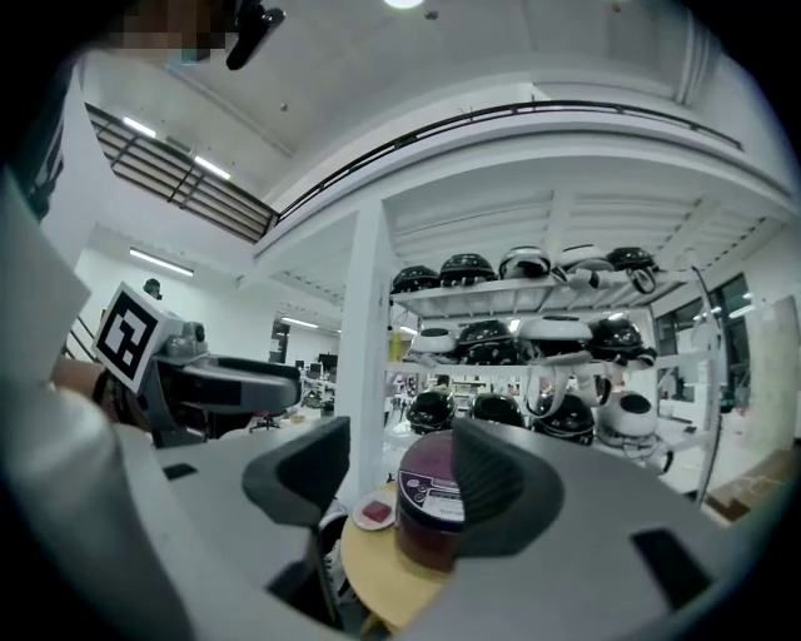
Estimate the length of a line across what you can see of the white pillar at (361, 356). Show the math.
Actual size: about 30.0 cm
Edge pixels: (338, 355), (386, 358)
Size in the image = sqrt((386 - 338)^2 + (358 - 355)^2) = 48 px
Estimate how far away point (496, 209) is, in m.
1.549
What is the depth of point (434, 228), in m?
1.910
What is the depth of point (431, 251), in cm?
230.6
